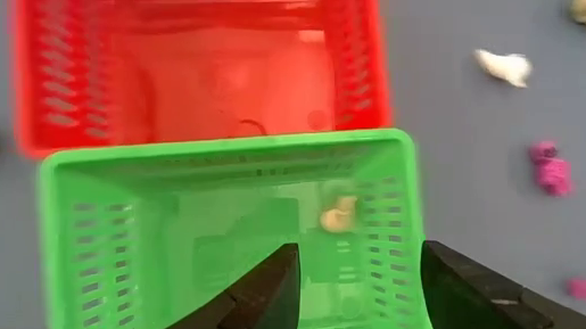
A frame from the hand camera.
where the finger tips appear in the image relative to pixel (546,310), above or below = above
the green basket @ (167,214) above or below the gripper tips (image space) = above
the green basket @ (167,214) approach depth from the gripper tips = 9 cm
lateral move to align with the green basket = left: 10 cm
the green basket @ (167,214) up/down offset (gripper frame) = down: 2 cm
